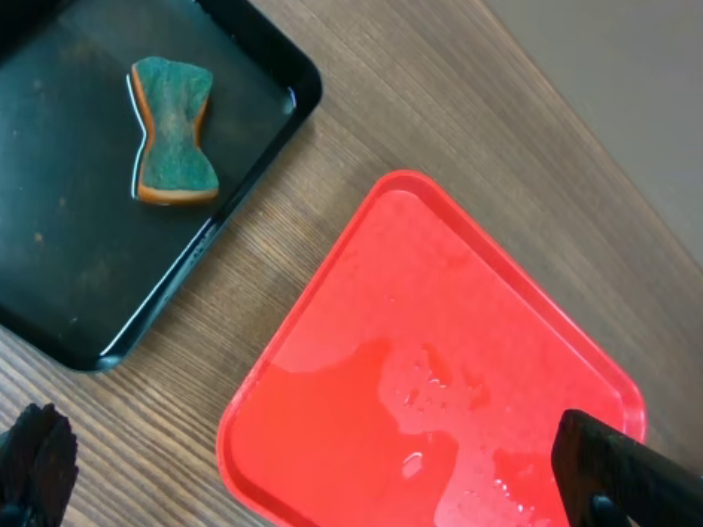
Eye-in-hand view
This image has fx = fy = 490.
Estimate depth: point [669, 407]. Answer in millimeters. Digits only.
581
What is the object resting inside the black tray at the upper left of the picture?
A green-and-orange sponge
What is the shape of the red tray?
The red tray is four-sided with rounded corners.
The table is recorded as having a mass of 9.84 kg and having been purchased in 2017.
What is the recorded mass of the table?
9.84 kg
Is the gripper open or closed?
The gripper is open.
